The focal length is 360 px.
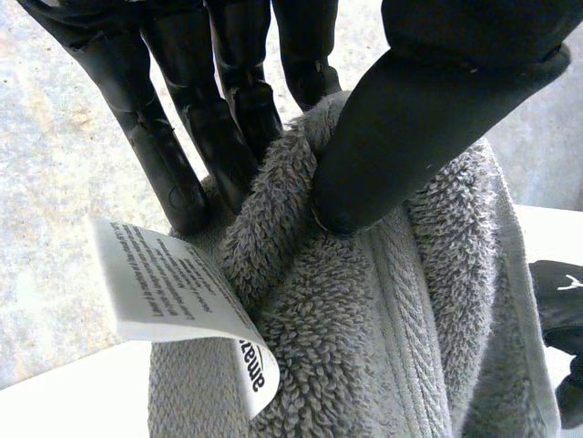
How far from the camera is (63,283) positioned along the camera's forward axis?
0.628 metres

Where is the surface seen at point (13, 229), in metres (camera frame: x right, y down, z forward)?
(-0.464, 0.012, 0.589)

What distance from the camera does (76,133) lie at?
0.601 m

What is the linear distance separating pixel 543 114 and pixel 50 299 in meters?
1.286

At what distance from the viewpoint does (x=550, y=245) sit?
0.694 m

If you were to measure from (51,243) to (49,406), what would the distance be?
0.259 meters

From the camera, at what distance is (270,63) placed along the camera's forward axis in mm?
709

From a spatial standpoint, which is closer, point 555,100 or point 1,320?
point 1,320

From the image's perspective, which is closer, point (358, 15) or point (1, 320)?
point (1, 320)

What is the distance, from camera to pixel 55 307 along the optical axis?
629mm

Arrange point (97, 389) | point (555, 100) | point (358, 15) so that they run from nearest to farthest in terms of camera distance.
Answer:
point (97, 389)
point (358, 15)
point (555, 100)

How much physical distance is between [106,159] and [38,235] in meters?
0.171

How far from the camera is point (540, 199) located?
1073 millimetres

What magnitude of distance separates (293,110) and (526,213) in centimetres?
60.6

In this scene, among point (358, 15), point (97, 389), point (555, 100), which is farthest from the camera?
point (555, 100)

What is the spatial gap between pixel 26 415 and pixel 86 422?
117 mm

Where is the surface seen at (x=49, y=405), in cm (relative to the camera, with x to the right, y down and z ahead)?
(-37.3, 28.2, 54.5)

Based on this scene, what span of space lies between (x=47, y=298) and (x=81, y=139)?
285mm

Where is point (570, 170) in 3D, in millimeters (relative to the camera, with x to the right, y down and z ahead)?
(866, -161, 1102)

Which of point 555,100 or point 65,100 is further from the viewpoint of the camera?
point 555,100

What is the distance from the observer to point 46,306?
2.044ft

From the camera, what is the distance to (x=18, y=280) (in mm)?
603

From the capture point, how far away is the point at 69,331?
2.109 ft
